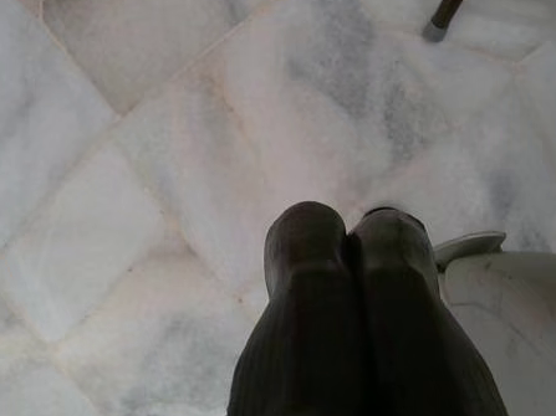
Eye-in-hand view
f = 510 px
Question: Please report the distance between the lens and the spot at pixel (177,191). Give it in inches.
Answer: About 26.5 in.

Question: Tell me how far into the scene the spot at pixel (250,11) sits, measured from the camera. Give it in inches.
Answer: About 25.7 in.

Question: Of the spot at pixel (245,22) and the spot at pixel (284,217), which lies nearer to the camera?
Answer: The spot at pixel (284,217).

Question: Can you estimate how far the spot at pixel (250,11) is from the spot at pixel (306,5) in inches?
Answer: About 2.8 in.

